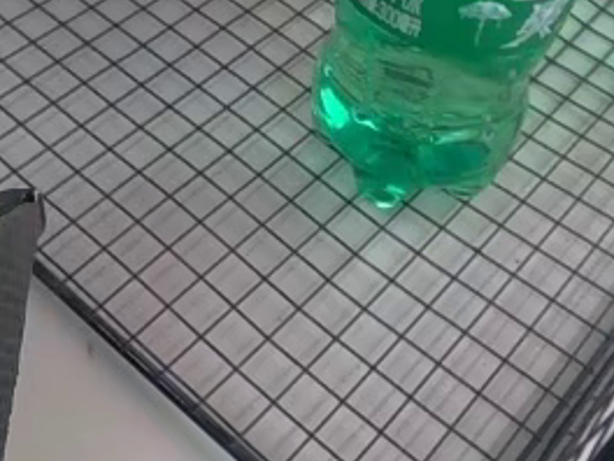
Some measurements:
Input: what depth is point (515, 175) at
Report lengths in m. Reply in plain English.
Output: From where the picture was taken, point (515, 175) is about 0.298 meters away.
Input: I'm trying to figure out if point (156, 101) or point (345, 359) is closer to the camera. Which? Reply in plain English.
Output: Comparing point (156, 101) and point (345, 359), the smaller distance from the camera belongs to point (345, 359).
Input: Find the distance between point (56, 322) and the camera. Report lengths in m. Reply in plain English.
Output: From where the picture was taken, point (56, 322) is about 0.251 meters away.
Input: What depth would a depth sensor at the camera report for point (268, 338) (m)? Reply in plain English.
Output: Looking through the camera, point (268, 338) is about 0.256 meters away.
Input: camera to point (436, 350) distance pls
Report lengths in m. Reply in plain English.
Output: Looking through the camera, point (436, 350) is about 0.260 meters away.
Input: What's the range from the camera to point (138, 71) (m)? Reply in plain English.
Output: From the lens, point (138, 71) is about 0.303 meters away.
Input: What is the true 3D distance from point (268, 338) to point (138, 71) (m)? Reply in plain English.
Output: The Euclidean distance from point (268, 338) to point (138, 71) measures 0.106 meters.
